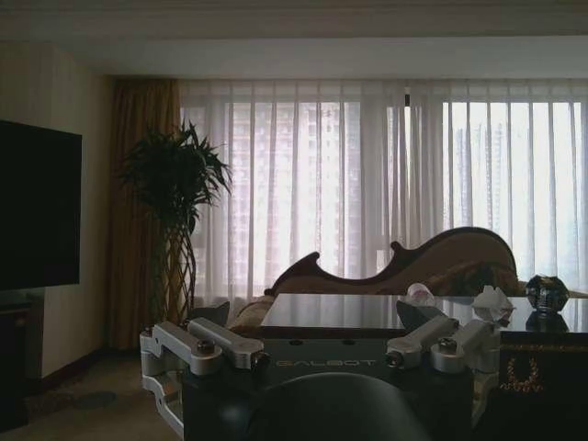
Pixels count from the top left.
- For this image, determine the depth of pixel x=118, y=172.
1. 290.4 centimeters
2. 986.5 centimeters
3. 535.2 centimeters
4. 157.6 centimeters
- 1.
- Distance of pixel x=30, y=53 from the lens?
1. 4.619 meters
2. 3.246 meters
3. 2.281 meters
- 3.
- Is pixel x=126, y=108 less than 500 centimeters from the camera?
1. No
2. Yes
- 2.
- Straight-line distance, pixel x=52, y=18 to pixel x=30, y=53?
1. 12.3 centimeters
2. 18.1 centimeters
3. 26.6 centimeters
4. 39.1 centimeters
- 3.
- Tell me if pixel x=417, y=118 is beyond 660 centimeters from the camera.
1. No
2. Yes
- 1.
